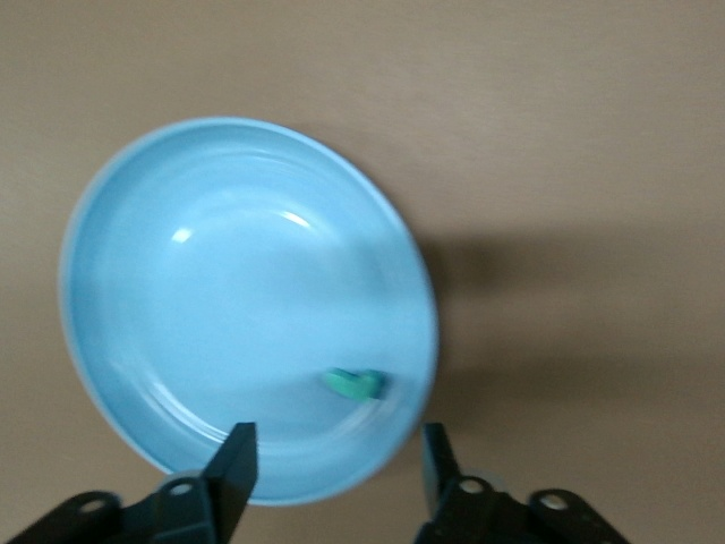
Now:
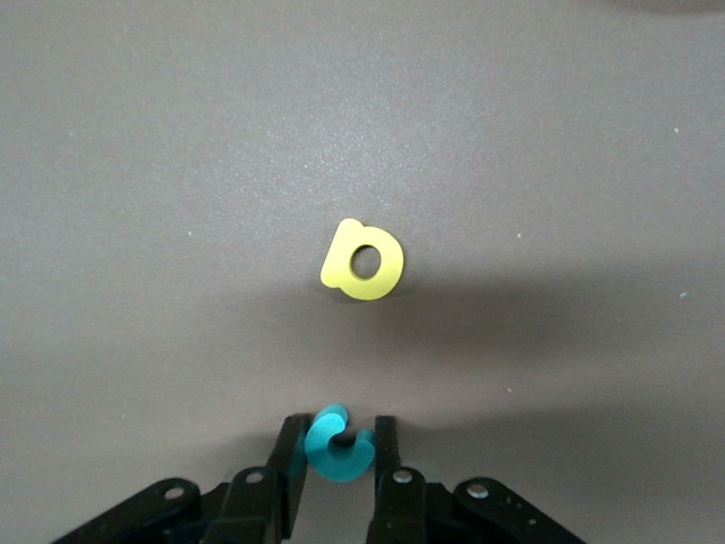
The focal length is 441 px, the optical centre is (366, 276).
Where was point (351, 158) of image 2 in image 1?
out of view
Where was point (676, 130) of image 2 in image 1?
out of view
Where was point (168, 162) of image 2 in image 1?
out of view
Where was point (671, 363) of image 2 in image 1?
out of view
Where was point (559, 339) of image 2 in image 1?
out of view
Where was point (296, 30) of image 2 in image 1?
out of view
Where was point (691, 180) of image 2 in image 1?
out of view
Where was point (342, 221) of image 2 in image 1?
out of view
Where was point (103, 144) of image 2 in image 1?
[681, 209]
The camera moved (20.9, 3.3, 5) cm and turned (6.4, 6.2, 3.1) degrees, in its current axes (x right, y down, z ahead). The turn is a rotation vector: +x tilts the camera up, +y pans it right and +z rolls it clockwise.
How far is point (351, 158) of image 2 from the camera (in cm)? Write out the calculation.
In image 1: out of view, so can't triangulate
Estimated depth ~ 14.9 cm
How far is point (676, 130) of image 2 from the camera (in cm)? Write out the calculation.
In image 1: out of view, so can't triangulate
Estimated depth ~ 14.0 cm
